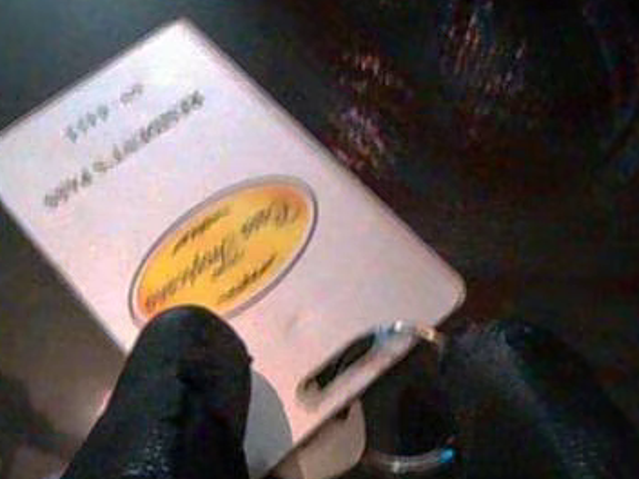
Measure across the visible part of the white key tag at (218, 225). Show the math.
Actual size ≈ 5.9 cm
Endpoints: (110, 334), (309, 135)
Apparent size = √((309 − 110)² + (334 − 135)²) = 281 px
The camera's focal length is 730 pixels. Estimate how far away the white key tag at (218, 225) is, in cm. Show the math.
Distance = focal length × actual size ÷ apparent size = 730 × 5.9 ÷ 281 = 15.3 cm
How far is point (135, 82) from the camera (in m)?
0.173
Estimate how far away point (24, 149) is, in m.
0.166
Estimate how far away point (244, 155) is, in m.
0.152
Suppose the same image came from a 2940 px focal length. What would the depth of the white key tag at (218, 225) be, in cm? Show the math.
Distance = focal length × actual size ÷ apparent size = 2940 × 5.9 ÷ 281 = 61.7 cm
